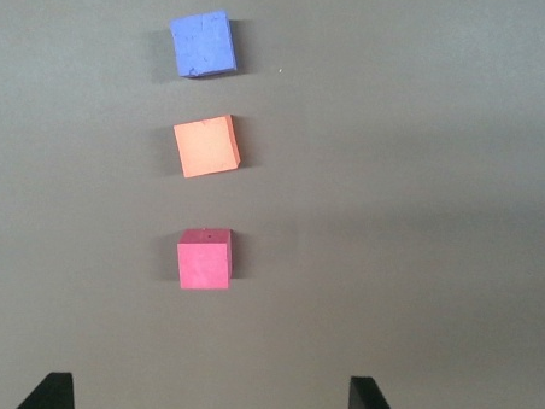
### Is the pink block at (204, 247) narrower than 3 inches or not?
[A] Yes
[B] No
A

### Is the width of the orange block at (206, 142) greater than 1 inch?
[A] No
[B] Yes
B

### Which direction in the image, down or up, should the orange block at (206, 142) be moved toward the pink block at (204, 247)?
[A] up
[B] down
B

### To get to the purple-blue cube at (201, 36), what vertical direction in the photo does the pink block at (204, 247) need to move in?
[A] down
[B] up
B

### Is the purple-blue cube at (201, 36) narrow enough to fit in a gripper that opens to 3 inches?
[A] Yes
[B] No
A

